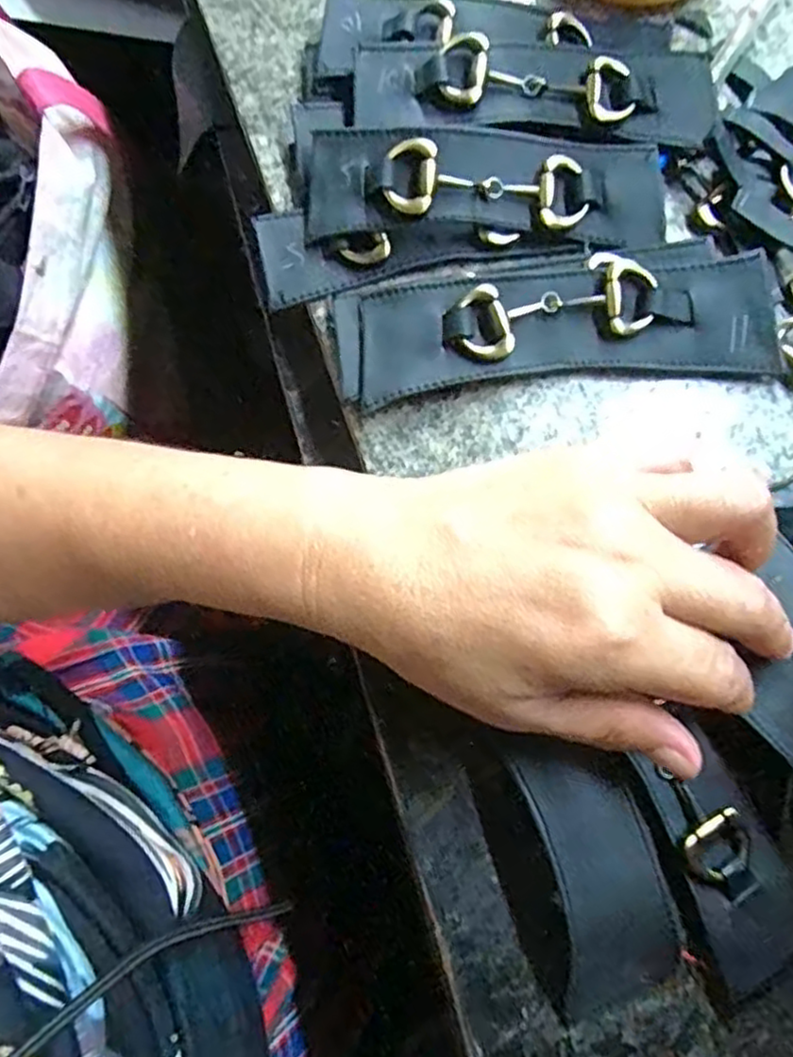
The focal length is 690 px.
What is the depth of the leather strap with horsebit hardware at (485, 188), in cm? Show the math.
Edges: (308, 184), (663, 191)
Actual size ≈ 12.9 cm
Apparent size = √((663 - 308)² + (191 - 184)²) = 355 px
Depth = focal length × actual size / apparent size = 690 × 12.9 / 355 = 25.1 cm
